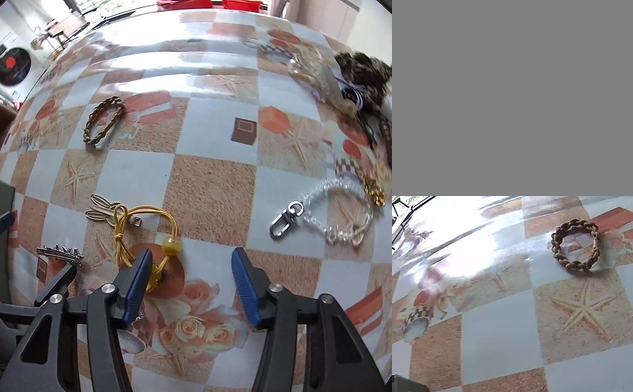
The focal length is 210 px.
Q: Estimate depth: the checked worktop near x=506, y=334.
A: About 15.1 centimetres.
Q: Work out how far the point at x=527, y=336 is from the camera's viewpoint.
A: About 14.3 centimetres.
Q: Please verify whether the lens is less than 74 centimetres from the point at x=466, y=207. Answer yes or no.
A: Yes.
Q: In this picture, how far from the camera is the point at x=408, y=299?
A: About 24.1 centimetres.
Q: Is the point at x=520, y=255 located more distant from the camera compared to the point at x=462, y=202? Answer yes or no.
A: No.
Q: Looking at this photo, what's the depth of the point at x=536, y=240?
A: About 19.8 centimetres.
